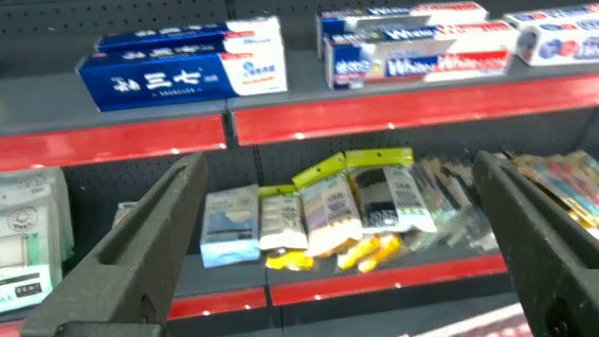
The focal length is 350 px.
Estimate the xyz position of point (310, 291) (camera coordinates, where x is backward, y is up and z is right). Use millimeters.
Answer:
(-726, -257, 23)

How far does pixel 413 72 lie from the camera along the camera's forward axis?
427 millimetres

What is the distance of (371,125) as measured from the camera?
42.4 cm

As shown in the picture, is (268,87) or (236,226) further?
(236,226)

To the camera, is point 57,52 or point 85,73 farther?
point 57,52

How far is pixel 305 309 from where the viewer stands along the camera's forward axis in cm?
110.2

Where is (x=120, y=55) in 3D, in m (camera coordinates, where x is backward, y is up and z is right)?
(-0.402, 0.127, -0.202)

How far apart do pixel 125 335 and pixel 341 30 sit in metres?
0.47

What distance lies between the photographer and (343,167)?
2.744 feet

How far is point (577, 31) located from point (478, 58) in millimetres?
137

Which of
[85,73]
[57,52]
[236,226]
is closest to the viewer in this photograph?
[85,73]

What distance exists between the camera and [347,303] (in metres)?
1.13

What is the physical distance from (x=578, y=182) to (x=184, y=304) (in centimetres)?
94.1

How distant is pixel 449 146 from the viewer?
913 millimetres

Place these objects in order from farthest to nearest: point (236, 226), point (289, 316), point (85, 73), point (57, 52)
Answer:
1. point (289, 316)
2. point (236, 226)
3. point (57, 52)
4. point (85, 73)

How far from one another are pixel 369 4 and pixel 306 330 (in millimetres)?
912

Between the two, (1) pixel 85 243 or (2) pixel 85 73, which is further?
(1) pixel 85 243

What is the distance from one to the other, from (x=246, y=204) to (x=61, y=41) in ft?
1.49

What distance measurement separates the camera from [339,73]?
41.4cm

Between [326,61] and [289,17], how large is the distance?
273 mm

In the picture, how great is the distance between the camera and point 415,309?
3.752 feet

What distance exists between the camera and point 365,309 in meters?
1.13

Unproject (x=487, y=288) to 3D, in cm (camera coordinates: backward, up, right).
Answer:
(-117.3, -41.3, 64.5)
